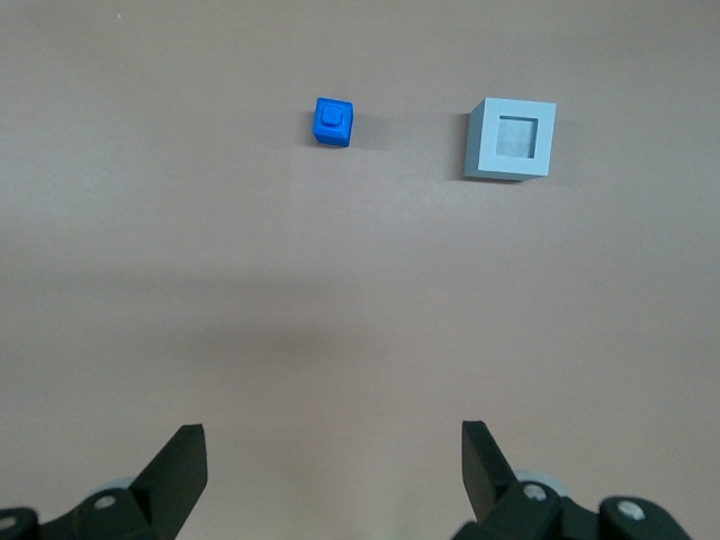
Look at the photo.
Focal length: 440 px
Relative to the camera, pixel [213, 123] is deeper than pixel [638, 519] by 0.528 m.
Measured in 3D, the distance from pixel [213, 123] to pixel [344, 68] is 0.202 m.
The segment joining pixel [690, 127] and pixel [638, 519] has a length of 0.729 m.
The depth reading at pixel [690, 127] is 0.623 m.
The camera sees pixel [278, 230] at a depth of 0.629 m.
